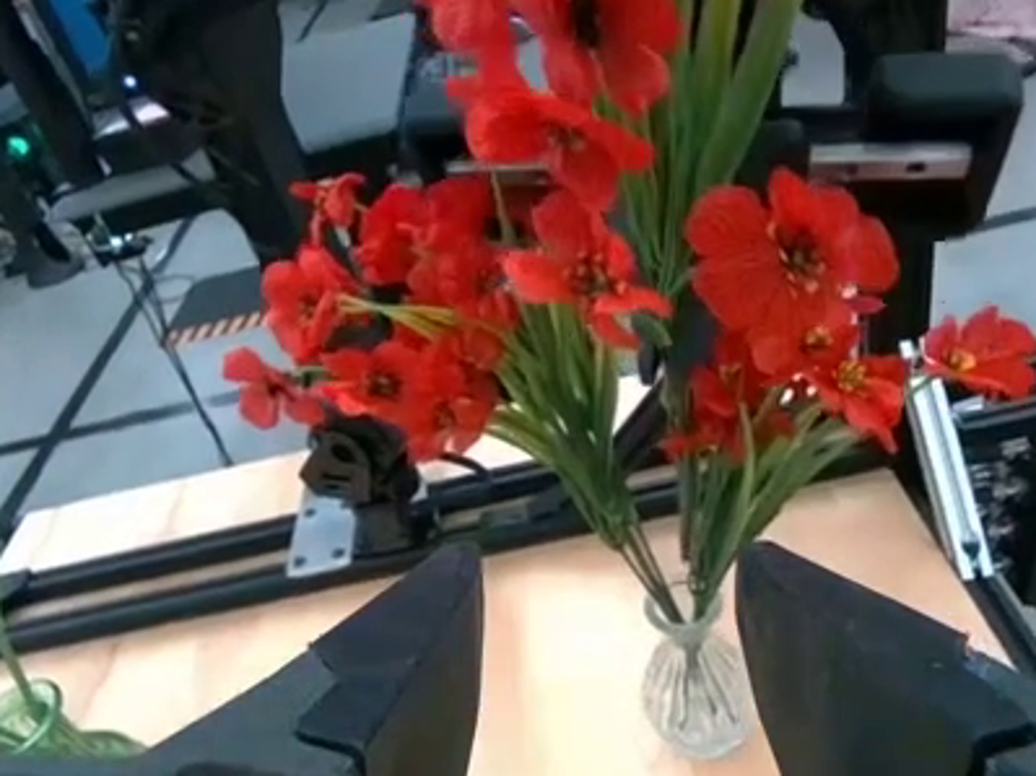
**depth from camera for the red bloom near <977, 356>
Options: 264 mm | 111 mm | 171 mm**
264 mm

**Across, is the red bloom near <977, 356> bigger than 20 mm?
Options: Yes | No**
Yes

